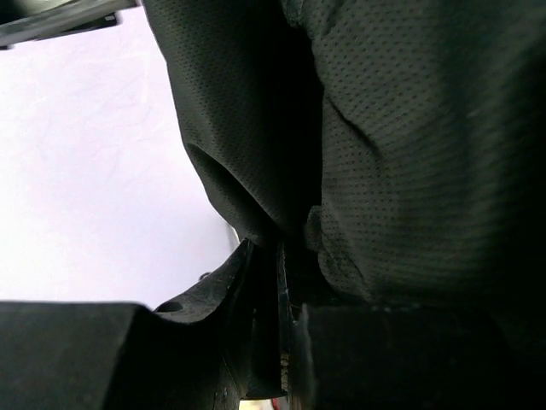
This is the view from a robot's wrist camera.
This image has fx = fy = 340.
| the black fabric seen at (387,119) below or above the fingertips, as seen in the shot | above |
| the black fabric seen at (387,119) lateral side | right |
